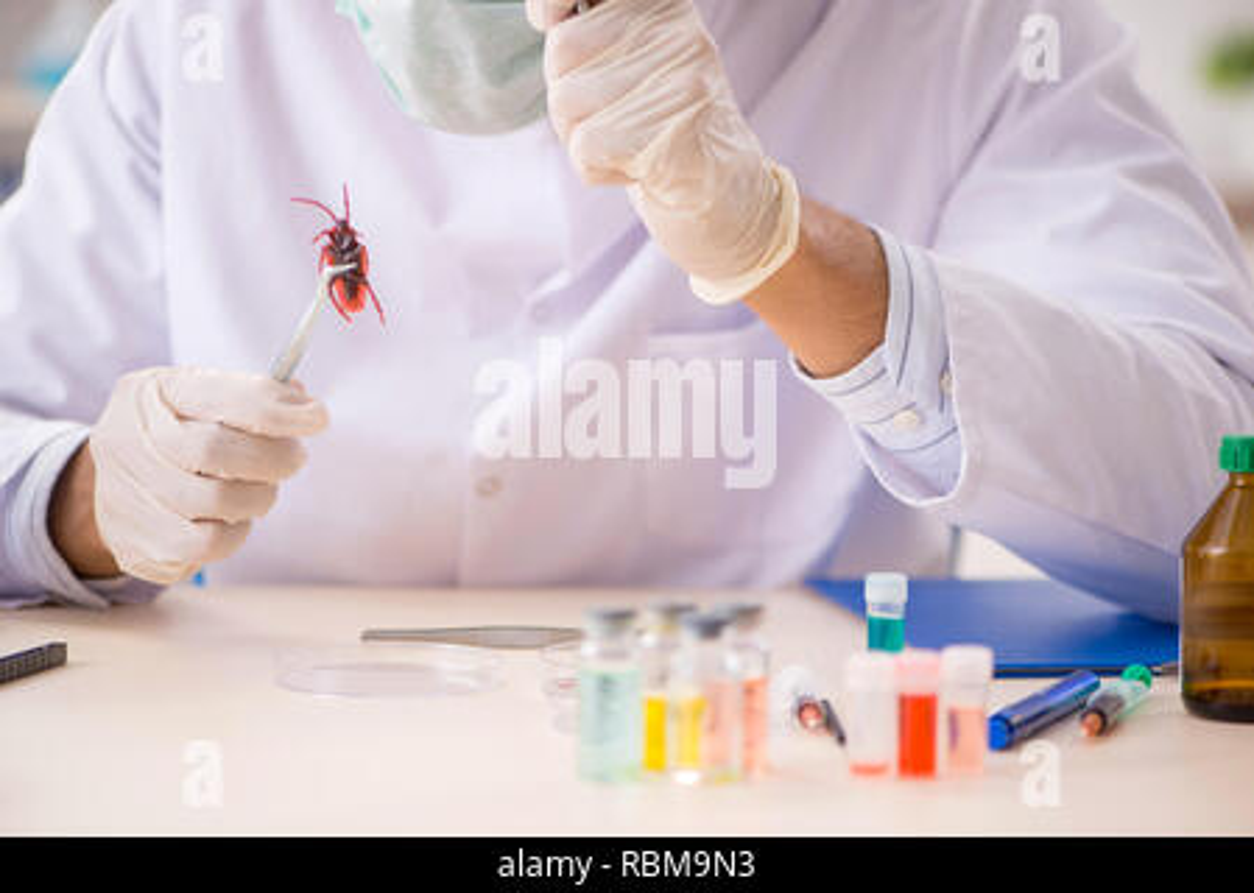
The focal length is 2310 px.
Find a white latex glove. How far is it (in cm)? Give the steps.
Location: (194, 464)
Opposite edges: (104, 542), (297, 386)
Apparent size = sqrt((297 - 104)^2 + (542 - 386)^2) = 248 px
Physical size: about 11.0 cm
Distance from the camera = focal length * physical size / apparent size = 2310 * 11.0 / 248 = 102.5 cm
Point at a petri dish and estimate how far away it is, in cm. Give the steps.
Location: (389, 671)
Opposite edges: (275, 671), (501, 673)
Apparent size = sqrt((501 - 275)^2 + (673 - 671)^2) = 226 px
Physical size: about 9.2 cm
Distance from the camera = focal length * physical size / apparent size = 2310 * 9.2 / 226 = 94.0 cm
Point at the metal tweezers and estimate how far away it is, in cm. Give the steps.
Location: (484, 637)
Opposite edges: (361, 634), (582, 637)
Apparent size = sqrt((582 - 361)^2 + (637 - 634)^2) = 221 px
Physical size: about 9.5 cm
Distance from the camera = focal length * physical size / apparent size = 2310 * 9.5 / 221 = 99.3 cm
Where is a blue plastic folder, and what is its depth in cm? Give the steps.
Location: (1026, 626)
Opposite edges: (811, 584), (1177, 648)
Apparent size = sqrt((1177 - 811)^2 + (648 - 584)^2) = 372 px
Physical size: about 16.8 cm
Distance from the camera = focal length * physical size / apparent size = 2310 * 16.8 / 372 = 104.3 cm
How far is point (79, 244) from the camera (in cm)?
120.0
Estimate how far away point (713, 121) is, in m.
0.929
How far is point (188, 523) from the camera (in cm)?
102.9
